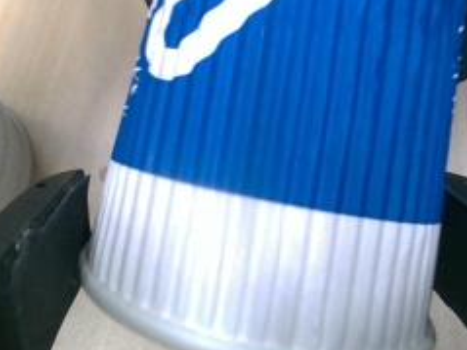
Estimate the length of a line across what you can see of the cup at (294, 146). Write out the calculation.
Physical size ≈ 5.1 cm
Edges: (120, 129), (447, 161)
Apparent size = √((447 - 120)² + (161 - 129)²) = 329 px
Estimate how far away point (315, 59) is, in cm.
5.5
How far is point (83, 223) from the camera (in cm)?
9.0
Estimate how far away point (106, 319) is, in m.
0.152
